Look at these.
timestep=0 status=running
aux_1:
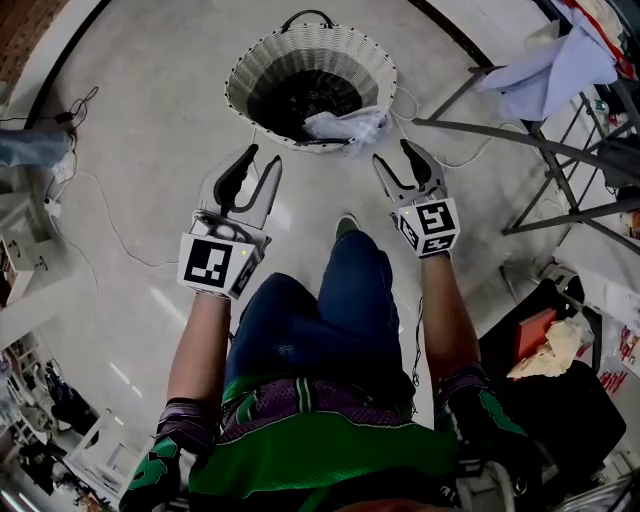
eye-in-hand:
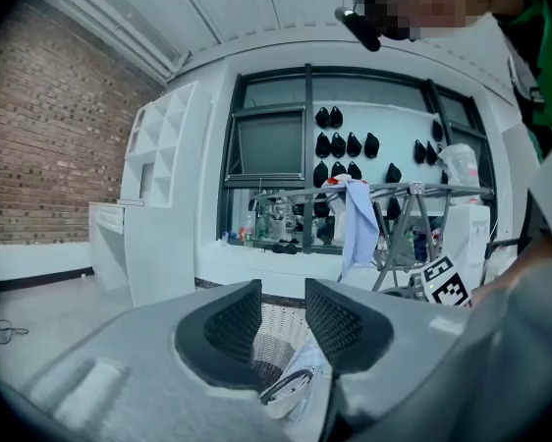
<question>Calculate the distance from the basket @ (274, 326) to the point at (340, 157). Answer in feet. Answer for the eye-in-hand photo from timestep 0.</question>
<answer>4.8 feet</answer>
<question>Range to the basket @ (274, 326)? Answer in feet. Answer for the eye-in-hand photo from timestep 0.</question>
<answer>1.7 feet</answer>
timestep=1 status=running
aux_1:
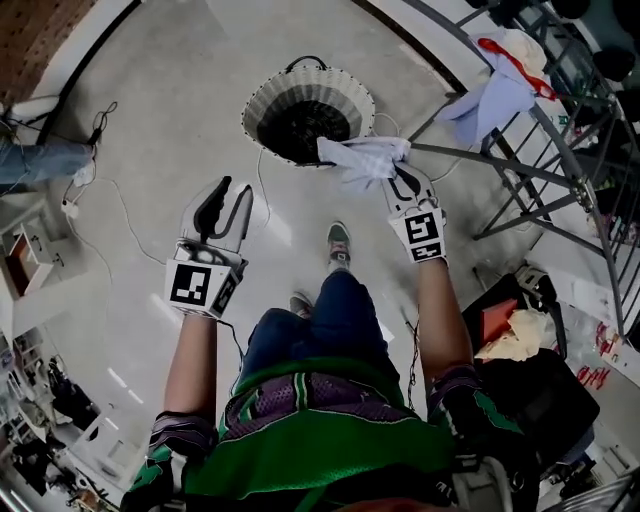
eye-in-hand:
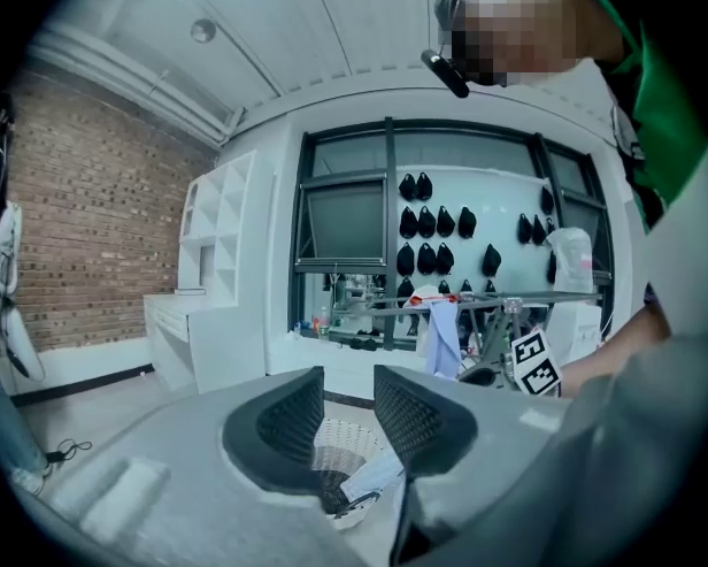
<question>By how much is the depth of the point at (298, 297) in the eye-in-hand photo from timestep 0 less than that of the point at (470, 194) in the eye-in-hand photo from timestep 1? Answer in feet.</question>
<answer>0.6 feet</answer>
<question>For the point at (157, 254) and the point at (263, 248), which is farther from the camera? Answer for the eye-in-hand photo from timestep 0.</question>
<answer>The point at (263, 248)</answer>
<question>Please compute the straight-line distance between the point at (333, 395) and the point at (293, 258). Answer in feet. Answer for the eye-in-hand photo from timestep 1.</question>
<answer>4.0 feet</answer>
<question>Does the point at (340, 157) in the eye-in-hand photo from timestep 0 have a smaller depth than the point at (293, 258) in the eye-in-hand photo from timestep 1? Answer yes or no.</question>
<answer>Yes</answer>
